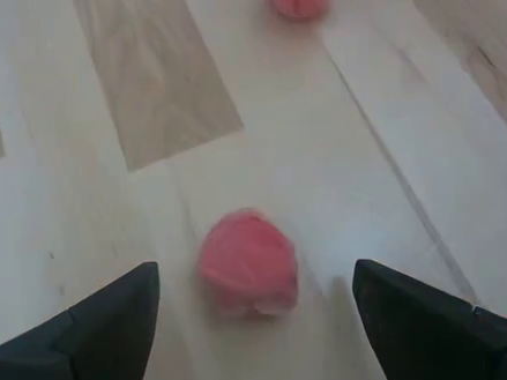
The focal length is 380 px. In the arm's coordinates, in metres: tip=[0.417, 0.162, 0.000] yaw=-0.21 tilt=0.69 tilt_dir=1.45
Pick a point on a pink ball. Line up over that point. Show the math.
Pink ball: pixel (247, 266)
Spot straight below the gripper: (258, 273)
Offset right in the picture ≈ -0.003 m
Offset up in the picture ≈ 0.000 m
Picture right, in the arm's axes = (cos(yaw), sin(yaw)) = (cos(-0.21), sin(-0.21)) = (0.978, -0.208)
Picture up, in the arm's axes = (-sin(yaw), cos(yaw)) = (0.208, 0.978)
Move = offset right * picture right + offset up * picture up = -0.003 * (0.978, -0.208) + 0.000 * (0.208, 0.978) = (-0.003, 0.001) m
New position = tip + move = (0.417, 0.162) + (-0.003, 0.001) = (0.414, 0.163) m
Distance to move = sqrt((-0.003)^2 + 0.001^2) = 0.003 m
Lined up before moving (within 0.02 m)? 0.003 < 0.02, so yes
